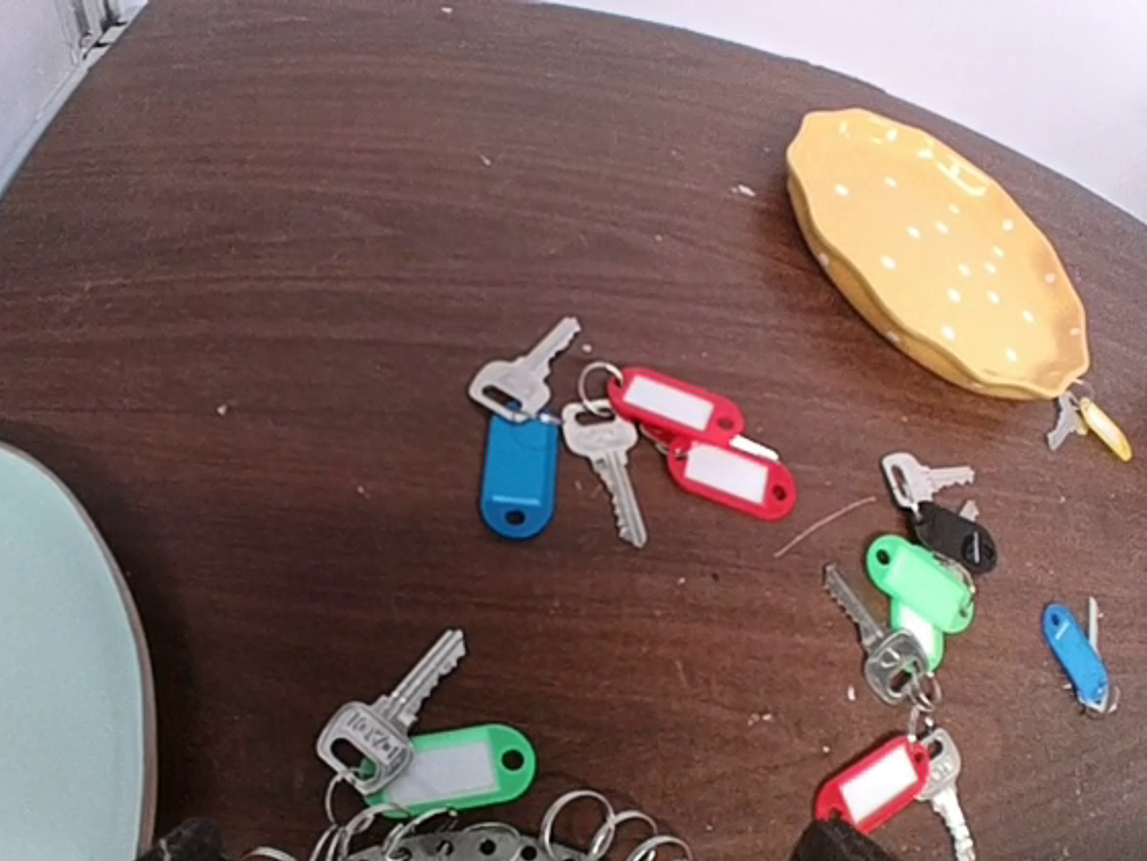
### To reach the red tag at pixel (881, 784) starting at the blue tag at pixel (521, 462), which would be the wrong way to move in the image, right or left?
Left

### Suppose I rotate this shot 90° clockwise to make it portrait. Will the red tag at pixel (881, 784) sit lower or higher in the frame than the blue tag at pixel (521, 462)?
Lower

